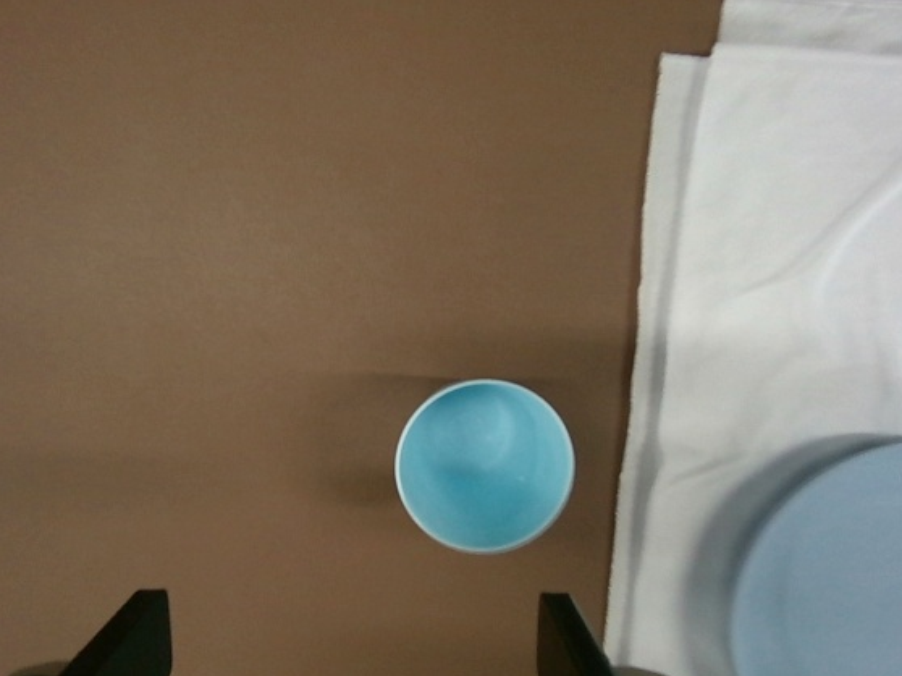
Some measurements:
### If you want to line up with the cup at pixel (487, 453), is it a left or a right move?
Right.

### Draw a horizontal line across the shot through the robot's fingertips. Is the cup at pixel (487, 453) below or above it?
The cup at pixel (487, 453) appears above the robot's fingertips in the shot.

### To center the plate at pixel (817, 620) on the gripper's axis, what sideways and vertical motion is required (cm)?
Move the gripper 25.0 centimetres to the right and 8.3 centimetres down.

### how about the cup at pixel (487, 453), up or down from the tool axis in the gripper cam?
Up, as the camera sees it.

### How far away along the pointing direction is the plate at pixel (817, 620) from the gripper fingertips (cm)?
The plate at pixel (817, 620) is 18.1 centimetres ahead.

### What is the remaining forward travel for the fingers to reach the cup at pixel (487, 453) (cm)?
Something like 18.3 centimetres.

